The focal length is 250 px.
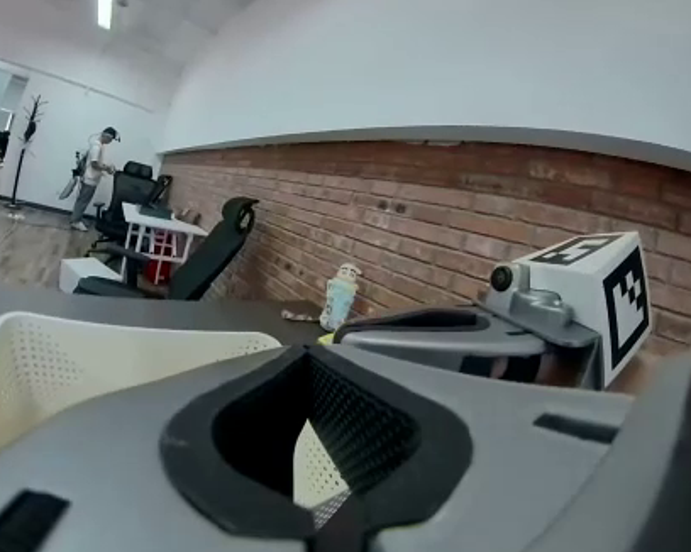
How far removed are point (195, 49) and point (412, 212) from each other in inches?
169.44

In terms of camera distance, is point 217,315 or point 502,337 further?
point 217,315

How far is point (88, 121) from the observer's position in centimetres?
229.3

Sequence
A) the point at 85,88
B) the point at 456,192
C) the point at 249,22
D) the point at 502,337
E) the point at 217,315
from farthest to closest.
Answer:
the point at 85,88, the point at 249,22, the point at 456,192, the point at 217,315, the point at 502,337

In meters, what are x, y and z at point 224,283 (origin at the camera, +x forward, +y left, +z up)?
(1.528, 0.762, -0.069)

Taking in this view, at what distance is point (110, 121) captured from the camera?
2.553 metres

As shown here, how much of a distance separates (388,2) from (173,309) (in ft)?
4.416

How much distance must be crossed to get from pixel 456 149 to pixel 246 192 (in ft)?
3.992

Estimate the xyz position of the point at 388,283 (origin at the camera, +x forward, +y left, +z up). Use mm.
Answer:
(863, -142, -26)

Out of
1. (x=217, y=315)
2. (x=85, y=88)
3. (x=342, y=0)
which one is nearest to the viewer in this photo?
(x=217, y=315)

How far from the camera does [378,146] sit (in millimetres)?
886

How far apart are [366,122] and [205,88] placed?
91.08 inches

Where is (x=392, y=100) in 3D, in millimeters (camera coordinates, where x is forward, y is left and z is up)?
(696, -167, 546)

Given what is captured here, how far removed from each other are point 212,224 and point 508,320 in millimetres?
1949

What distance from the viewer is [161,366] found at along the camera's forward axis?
0.958ft

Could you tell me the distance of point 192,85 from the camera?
232.1 cm

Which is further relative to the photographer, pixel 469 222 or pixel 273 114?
pixel 273 114

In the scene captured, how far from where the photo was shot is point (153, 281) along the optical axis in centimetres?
215.2

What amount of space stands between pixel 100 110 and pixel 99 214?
238.5cm

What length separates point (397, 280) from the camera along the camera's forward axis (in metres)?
0.846

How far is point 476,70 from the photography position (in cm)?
53.5

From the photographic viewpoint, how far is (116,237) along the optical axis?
1.936 metres

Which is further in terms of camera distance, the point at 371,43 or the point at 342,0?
the point at 342,0
